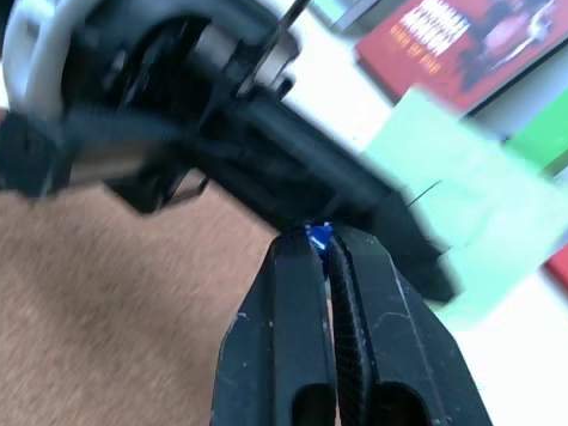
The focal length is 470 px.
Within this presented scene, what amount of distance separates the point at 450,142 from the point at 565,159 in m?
0.43

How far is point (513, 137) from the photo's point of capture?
0.50 meters

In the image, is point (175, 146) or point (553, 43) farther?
point (553, 43)

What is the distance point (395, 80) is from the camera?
1.856 feet

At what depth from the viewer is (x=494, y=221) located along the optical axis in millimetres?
127

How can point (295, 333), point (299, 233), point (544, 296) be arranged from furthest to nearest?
1. point (544, 296)
2. point (299, 233)
3. point (295, 333)

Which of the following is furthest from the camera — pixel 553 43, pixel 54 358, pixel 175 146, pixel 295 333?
pixel 553 43

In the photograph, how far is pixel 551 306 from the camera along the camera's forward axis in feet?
1.48

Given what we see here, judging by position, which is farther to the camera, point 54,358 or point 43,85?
point 54,358

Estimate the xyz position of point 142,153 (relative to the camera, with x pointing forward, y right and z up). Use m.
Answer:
(0.106, -0.032, 0.014)

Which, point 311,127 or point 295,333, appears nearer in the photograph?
point 295,333

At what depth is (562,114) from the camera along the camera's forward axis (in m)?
0.47

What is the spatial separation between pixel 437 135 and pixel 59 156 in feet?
0.30

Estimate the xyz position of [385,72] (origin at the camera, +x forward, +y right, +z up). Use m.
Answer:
(0.572, 0.124, 0.173)

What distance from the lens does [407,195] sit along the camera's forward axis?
0.407 ft

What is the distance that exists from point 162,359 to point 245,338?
154 millimetres

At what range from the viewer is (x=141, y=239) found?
24.2 centimetres

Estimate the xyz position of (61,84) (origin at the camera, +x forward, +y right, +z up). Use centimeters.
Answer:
(11.0, -5.4, 3.1)

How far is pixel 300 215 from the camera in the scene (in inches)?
4.77

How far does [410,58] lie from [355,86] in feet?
0.25

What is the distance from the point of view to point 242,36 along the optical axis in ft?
0.37

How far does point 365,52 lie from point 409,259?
0.52 m
